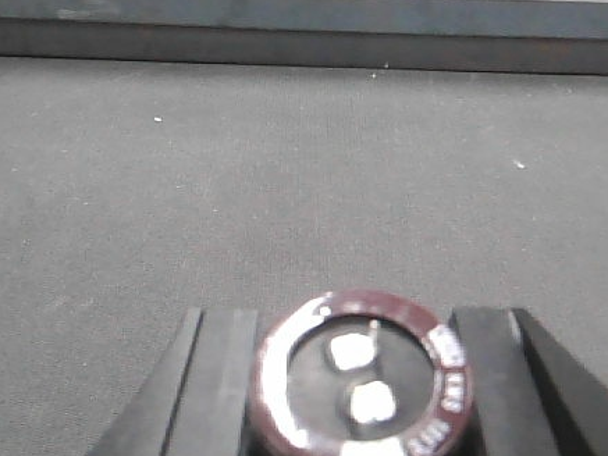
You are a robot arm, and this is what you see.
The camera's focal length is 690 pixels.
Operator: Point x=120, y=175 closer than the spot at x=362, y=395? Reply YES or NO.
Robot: NO
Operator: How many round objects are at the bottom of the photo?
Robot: There is one round object.
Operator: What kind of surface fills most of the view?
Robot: A flat, dark grey surface
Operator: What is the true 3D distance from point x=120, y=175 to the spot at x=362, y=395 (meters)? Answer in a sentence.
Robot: My estimate is 0.48 metres.
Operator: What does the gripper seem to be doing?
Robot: It seems to be holding or picking up a small round object.
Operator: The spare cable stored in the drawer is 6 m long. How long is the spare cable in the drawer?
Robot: 6 m
